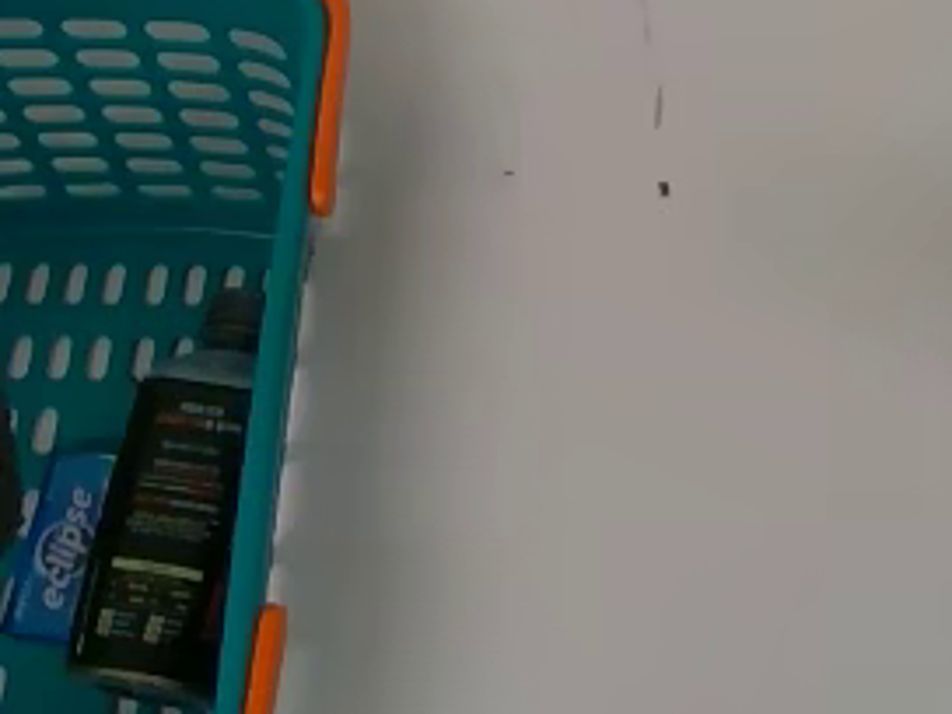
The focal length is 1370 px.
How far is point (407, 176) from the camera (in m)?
0.507
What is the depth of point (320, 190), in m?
0.432
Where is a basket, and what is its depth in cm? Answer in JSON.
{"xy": [316, 120], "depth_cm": 44.2}
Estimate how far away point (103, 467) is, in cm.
57.1
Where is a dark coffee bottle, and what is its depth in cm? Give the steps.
Location: (166, 526)
Endpoints: (140, 687), (181, 354)
Size in the image = √((181 − 140)² + (687 − 354)²) = 336 px
Real size ≈ 13.0 cm
Distance = focal length × real size / size in the image = 1370 × 13.0 / 336 = 53.0 cm
